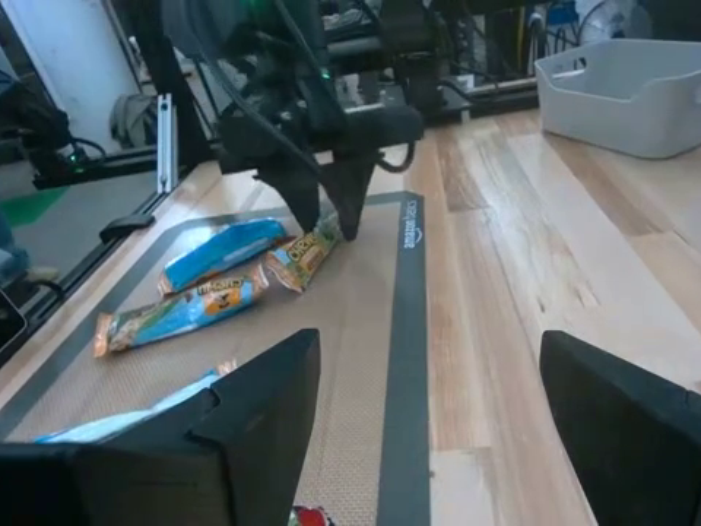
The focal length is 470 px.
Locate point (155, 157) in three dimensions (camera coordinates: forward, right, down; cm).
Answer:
(78.5, -31.0, -16.9)

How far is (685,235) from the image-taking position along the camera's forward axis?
34.6cm

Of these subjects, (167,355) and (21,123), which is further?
(21,123)

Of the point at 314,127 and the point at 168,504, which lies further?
the point at 314,127

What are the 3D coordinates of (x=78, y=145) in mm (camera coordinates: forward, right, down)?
(835, -457, -198)

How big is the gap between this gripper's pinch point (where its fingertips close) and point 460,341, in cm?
20.3

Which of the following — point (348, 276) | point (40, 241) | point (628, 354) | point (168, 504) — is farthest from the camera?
point (40, 241)

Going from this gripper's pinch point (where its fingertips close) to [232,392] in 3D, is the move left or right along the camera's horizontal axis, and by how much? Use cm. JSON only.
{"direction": "left", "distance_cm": 3.7}

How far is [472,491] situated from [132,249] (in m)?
0.45

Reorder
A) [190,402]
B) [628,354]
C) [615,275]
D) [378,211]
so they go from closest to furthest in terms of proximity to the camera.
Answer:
[190,402]
[628,354]
[615,275]
[378,211]

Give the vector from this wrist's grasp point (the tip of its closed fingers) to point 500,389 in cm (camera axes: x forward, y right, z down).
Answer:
(15.5, 6.6, 5.2)

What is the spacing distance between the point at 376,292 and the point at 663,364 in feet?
0.65

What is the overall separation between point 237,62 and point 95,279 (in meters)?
0.28

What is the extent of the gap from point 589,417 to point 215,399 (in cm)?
6.5

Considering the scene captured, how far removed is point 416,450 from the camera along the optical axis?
241mm

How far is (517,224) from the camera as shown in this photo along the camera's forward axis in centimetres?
41.0

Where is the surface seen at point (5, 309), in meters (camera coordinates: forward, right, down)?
(0.418, -0.288, 0.039)

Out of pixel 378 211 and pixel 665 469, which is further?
pixel 378 211

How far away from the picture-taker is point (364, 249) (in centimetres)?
42.9

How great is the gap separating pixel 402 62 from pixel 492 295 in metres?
0.45

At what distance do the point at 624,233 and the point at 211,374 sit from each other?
0.33m

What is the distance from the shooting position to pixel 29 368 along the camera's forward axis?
1.241 feet

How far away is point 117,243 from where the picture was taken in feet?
1.83

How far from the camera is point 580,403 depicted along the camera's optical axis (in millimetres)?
86

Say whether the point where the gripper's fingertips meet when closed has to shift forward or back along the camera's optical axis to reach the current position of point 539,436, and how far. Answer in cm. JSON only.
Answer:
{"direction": "forward", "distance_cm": 12.5}

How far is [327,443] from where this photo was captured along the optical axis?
25.8 centimetres

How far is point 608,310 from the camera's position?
0.30m
